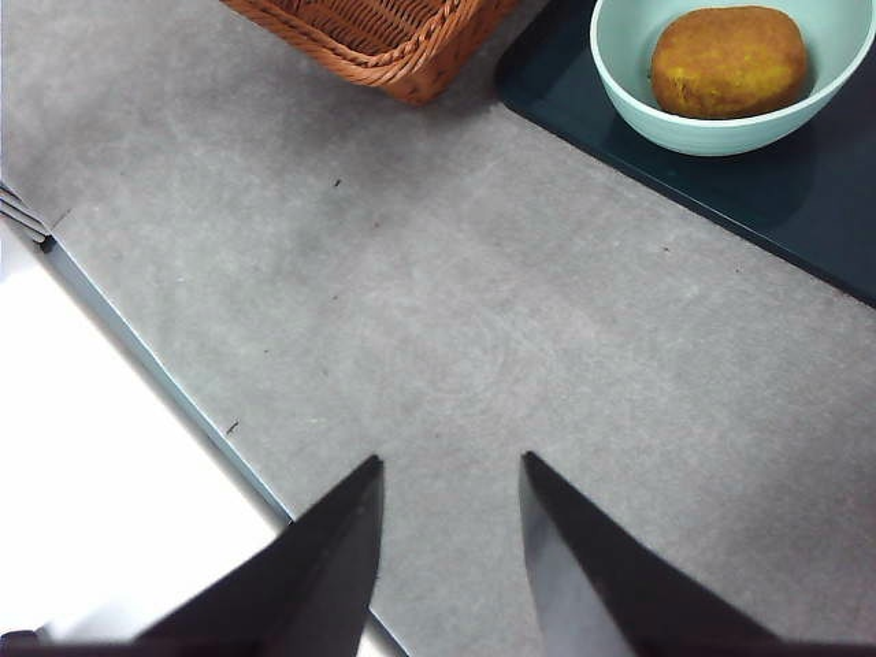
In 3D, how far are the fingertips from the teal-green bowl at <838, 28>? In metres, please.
0.288 m
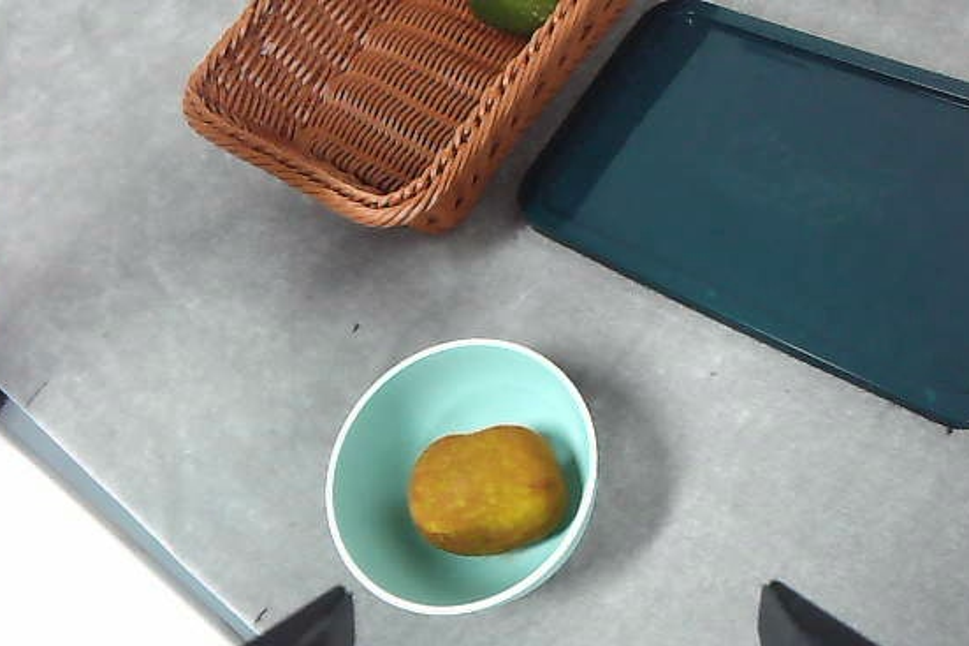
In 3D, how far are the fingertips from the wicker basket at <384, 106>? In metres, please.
0.435 m
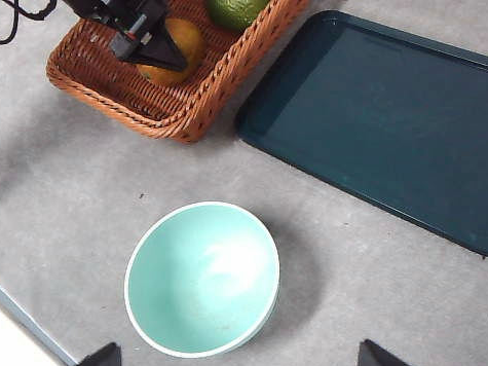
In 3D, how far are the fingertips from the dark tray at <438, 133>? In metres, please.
0.333 m
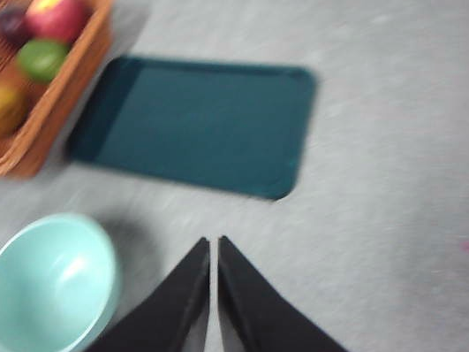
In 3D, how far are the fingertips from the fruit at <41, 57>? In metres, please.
0.431 m
